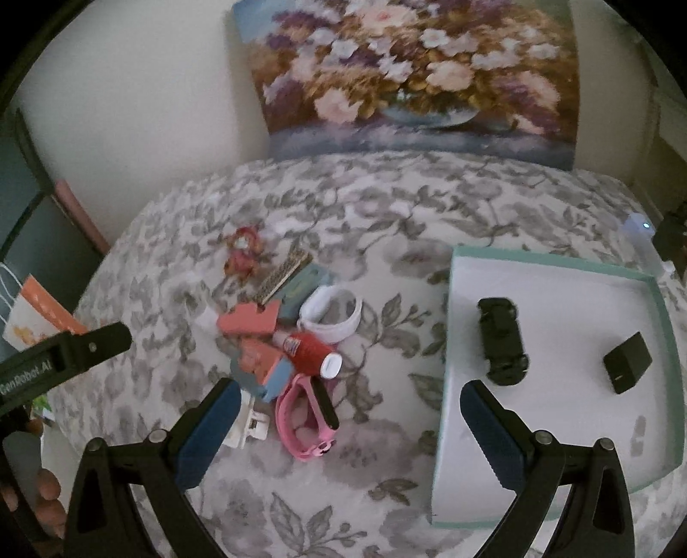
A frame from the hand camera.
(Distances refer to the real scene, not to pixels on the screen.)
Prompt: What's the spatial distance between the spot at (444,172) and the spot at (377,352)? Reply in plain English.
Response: About 11.8 inches.

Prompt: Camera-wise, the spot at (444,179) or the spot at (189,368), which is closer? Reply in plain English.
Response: The spot at (189,368) is closest.

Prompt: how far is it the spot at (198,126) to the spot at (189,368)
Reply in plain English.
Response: Best guess: 24.0 inches.

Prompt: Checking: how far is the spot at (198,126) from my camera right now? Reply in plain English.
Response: Depth: 19.0 inches.

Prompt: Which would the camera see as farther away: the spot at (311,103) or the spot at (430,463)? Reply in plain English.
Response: The spot at (311,103) is farther.

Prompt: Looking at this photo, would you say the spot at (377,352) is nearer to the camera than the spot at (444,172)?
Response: yes

